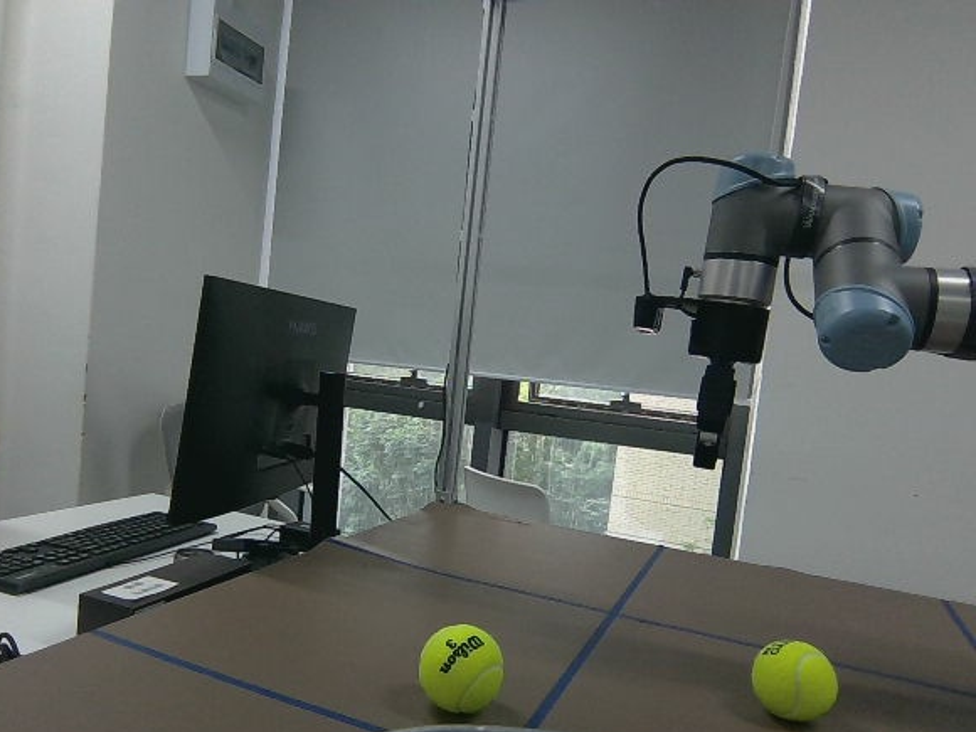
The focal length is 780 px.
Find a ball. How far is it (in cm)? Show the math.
Pixel: (461, 663)
Edges: (461, 625), (461, 712)
Size in pixels = 712 − 625 = 87 px
True size ≈ 6.6 cm
Depth = focal length × true size / size in pixels = 780 × 6.6 / 87 = 59.2 cm
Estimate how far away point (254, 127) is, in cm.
274.3
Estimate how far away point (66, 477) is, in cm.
223.2
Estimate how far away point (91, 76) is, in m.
2.135
